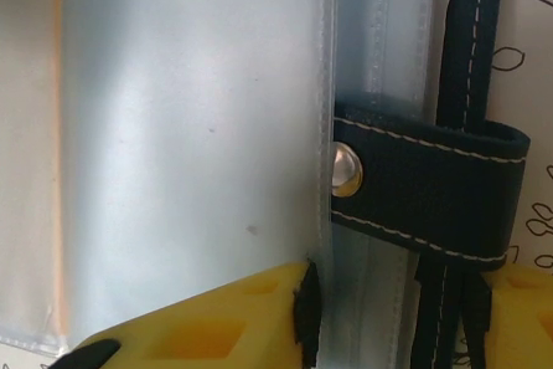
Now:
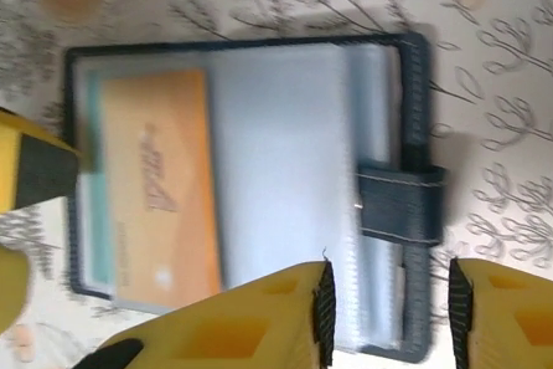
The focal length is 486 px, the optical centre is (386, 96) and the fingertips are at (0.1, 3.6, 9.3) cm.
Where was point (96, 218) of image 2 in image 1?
out of view
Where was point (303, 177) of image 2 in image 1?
[237, 116]
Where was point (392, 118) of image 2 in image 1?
[432, 30]
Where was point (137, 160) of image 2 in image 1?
out of view
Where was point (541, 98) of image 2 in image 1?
out of view
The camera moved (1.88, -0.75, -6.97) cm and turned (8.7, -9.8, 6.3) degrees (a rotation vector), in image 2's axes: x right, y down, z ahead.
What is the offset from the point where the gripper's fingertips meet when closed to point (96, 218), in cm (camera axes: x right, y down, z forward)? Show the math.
Match in image 1: out of view, so can't triangulate
Estimated depth ≈ 18.9 cm
Right of the camera ≈ -11.5 cm
Down from the camera ≈ 4.8 cm
Offset = (right, down, depth) − fingertips = (-11.5, 4.8, 18.9) − (0.1, 3.6, 9.3) = (-11.6, 1.2, 9.6) cm
Between the fingers? no
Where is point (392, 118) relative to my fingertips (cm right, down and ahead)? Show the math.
Match in image 1: (432, 30)
Lens distortion: small
Without the rotation = (432, 30) rotated by (-8.7, 9.8, -6.3) degrees = (513, 94)
Parallax in x = 513 − 392 = 121 px
Pixels from centre = 513 − 386 = 127 px
Depth = (focal length × move right − pixels from centre × move ahead) ÷ parallax = (486 × 1.88 − 127 × (-6.97)) ÷ 121 = (913.68 − (-885.19)) ÷ 121 = 1798.87 ÷ 121 = 14.9 cm
Right of the camera = (x − centre x) × depth ÷ focal length = (392 − 386) × 14.9 ÷ 486 = 0.2 cm
Down from the camera = (y − centre y) × depth ÷ focal length = (118 − 96) × 14.9 ÷ 486 = 0.7 cm
Offset = (right, down, depth) − fingertips = (0.2, 0.7, 14.9) − (0.1, 3.6, 9.3) = (0.1, -2.9, 5.6) cm
Between the fingers? no
